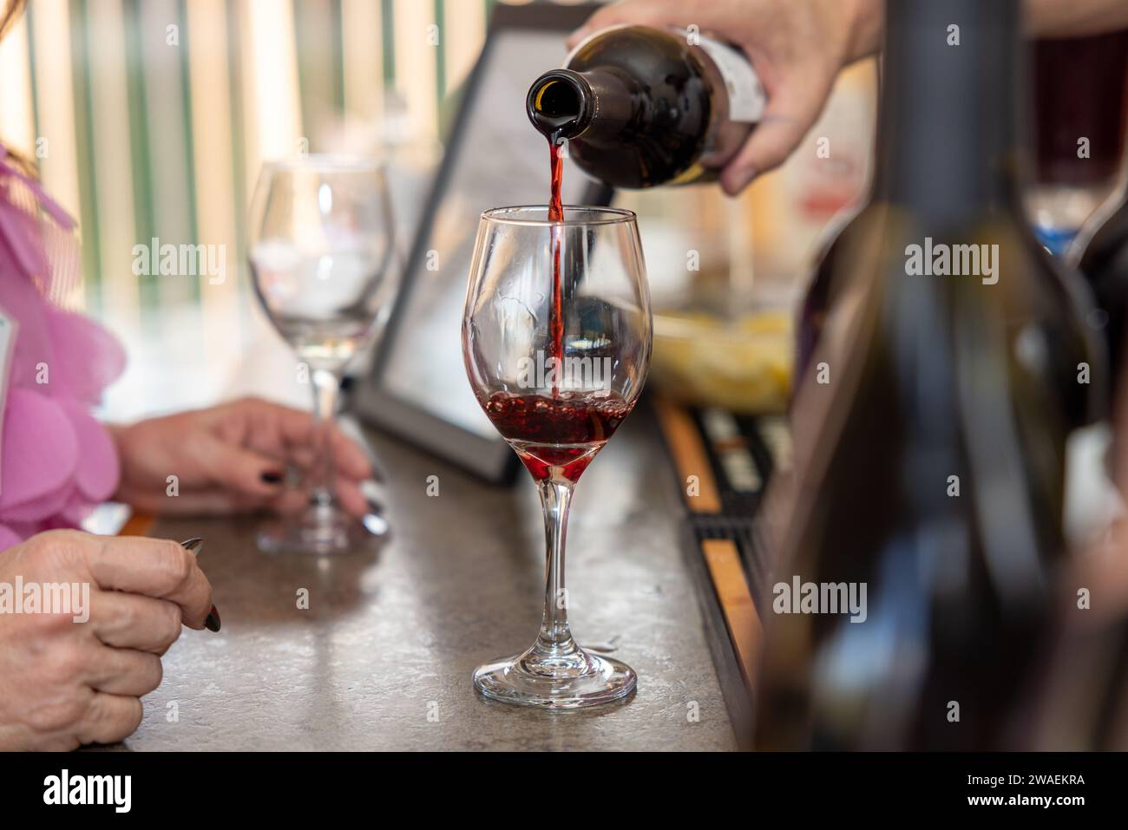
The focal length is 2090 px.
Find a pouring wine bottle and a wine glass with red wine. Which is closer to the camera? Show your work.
Pouring wine bottle: pixel (647, 105), depth ~ 89.9 cm
Wine glass with red wine: pixel (557, 399), depth ~ 77.1 cm
Depths: 77.1 < 89.9
Answer: wine glass with red wine
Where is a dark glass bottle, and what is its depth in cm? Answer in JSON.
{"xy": [987, 198], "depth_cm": 49.4}
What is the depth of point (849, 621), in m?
0.51
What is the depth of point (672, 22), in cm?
92.7
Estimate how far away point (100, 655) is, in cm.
76.3
